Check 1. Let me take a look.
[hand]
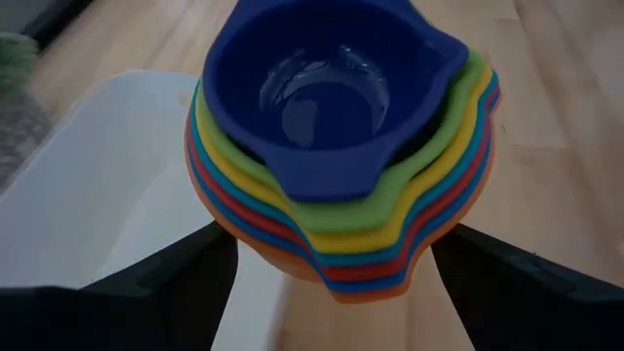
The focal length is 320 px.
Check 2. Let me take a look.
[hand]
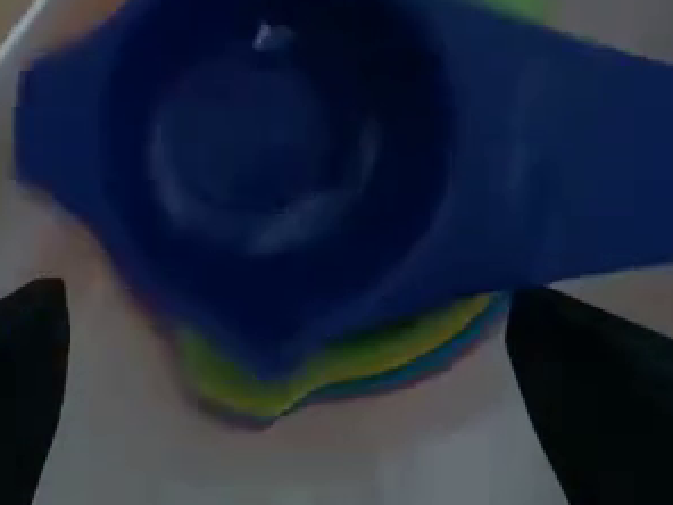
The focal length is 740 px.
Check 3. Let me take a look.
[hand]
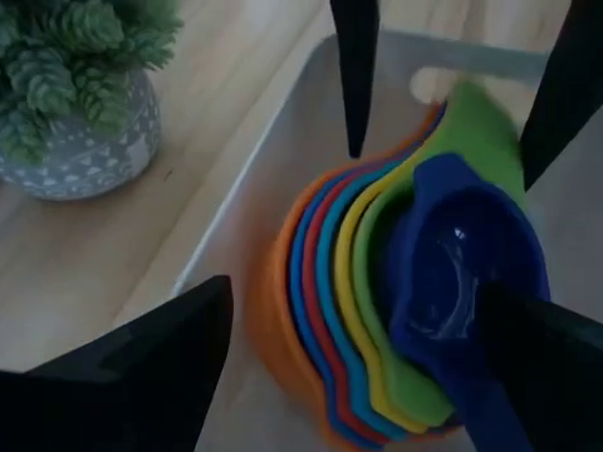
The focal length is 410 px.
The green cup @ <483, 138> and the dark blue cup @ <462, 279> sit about 4.6 cm from each other.
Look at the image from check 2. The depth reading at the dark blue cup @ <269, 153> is 11.5 cm.
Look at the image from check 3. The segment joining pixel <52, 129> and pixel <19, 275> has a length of 8.0 cm.
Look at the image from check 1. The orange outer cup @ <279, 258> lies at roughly 7.5 cm from the camera.
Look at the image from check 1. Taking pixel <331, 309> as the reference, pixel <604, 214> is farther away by 3.2 cm.
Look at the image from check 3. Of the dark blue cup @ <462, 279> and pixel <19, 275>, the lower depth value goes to the dark blue cup @ <462, 279>.
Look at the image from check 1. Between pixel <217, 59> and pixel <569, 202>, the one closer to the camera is pixel <217, 59>.
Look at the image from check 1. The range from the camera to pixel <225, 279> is 9.0 cm.
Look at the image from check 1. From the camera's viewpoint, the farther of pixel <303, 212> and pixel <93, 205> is pixel <93, 205>.
